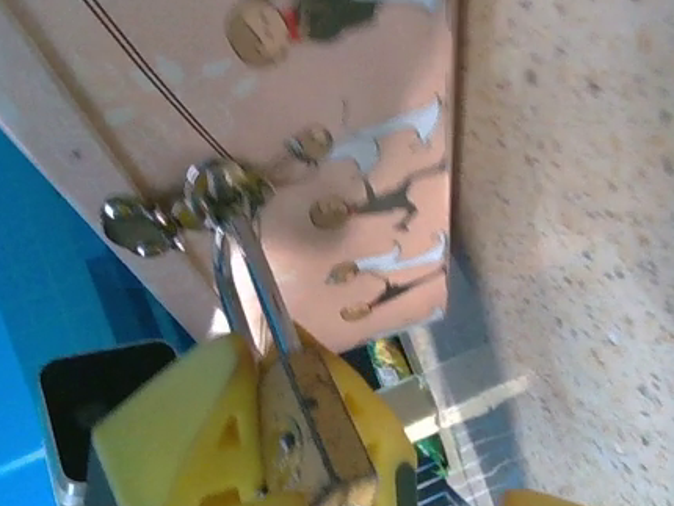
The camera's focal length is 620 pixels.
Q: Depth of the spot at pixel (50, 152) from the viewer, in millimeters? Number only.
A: 125
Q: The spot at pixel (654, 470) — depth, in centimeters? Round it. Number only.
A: 14
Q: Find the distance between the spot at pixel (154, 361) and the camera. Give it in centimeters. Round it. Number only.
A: 20
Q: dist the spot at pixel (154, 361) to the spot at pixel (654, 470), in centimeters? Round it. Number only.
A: 15
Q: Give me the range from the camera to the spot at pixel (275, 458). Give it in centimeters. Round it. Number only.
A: 10
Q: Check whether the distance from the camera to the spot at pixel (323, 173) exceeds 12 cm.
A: yes
